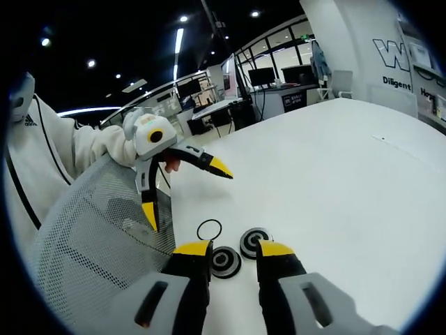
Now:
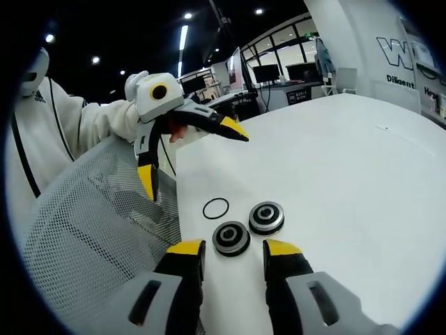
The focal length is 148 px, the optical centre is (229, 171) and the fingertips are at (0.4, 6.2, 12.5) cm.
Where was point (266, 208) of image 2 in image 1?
[256, 234]
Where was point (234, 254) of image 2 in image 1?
[227, 276]
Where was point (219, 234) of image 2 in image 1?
[212, 258]
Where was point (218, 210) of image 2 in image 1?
[211, 232]
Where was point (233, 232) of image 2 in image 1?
[224, 257]
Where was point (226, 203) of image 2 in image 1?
[218, 225]
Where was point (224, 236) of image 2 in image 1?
[217, 262]
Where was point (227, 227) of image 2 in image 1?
[219, 253]
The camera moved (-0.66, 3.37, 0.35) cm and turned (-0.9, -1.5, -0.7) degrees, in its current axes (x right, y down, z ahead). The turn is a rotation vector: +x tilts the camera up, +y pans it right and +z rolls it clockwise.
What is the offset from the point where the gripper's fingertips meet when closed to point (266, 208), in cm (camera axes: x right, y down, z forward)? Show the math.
Match in image 1: (256, 234)
Lens distortion: too large to triangulate
Depth ≈ 16.9 cm
Right of the camera ≈ 4.4 cm
Down from the camera ≈ 4.4 cm
Offset = (right, down, depth) - fingertips = (4.4, 4.4, 16.9) - (0.4, 6.2, 12.5) = (4.0, -1.8, 4.4) cm
Would closing now pinch that exact spot? no
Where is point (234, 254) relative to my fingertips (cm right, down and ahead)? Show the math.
Match in image 1: (227, 276)
Lens distortion: too large to triangulate
Depth ≈ 14.1 cm
Right of the camera ≈ 0.5 cm
Down from the camera ≈ 8.8 cm
Offset = (right, down, depth) - fingertips = (0.5, 8.8, 14.1) - (0.4, 6.2, 12.5) = (0.1, 2.6, 1.6) cm
Would closing now pinch that exact spot? no
